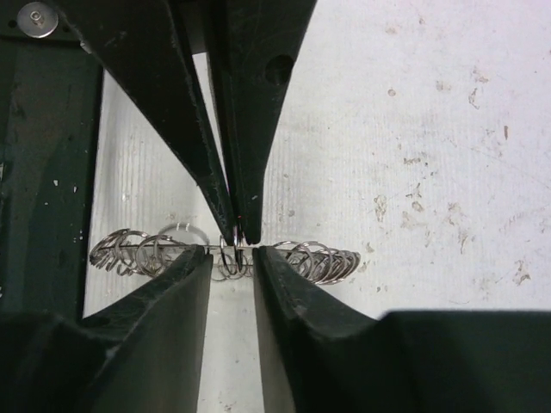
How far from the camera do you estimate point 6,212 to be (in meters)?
0.251

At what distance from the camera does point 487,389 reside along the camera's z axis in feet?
0.106

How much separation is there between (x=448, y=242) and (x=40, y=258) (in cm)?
31.9

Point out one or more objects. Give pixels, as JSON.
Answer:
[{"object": "ring", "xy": [107, 250]}]

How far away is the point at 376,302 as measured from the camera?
30.2 centimetres

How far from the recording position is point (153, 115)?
0.315ft

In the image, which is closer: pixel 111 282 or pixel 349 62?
pixel 111 282

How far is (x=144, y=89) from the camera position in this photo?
0.290 ft

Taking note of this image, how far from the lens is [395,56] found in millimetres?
337

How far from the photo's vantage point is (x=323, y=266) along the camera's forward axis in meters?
0.169

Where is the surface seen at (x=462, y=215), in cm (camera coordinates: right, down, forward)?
(15.6, 0.7, 32.9)

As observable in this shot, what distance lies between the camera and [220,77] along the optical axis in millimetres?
96

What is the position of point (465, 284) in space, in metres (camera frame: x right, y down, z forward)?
(0.154, 0.064, 0.320)

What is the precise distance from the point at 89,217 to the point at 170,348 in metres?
0.226

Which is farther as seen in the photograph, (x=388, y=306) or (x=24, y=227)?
(x=388, y=306)

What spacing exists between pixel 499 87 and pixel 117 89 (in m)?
0.334

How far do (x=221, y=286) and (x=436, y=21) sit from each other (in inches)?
11.96

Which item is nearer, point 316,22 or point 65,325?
point 65,325
